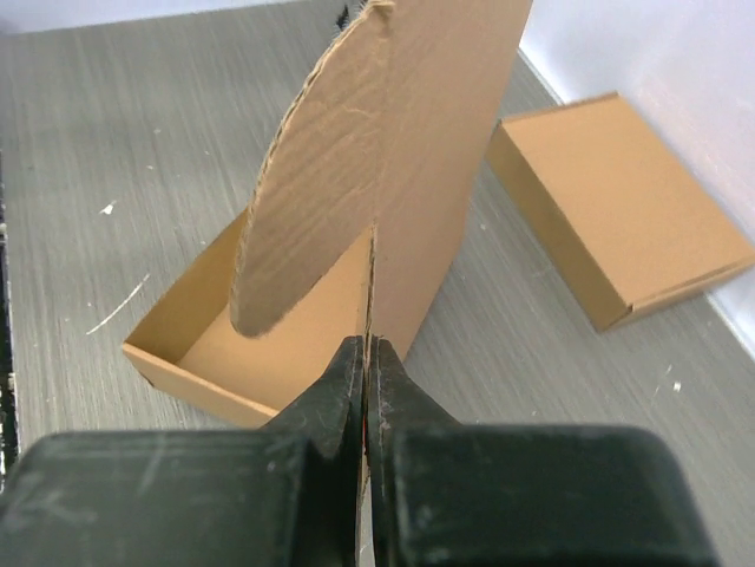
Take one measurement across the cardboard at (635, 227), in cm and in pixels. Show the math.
Real span ≈ 26.3 cm
Edges: (558, 108), (681, 298)
Apparent span = √((681 - 558)² + (298 - 108)²) = 226 px
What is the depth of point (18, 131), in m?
0.529
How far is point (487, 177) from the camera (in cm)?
57.7
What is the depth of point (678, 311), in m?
0.516
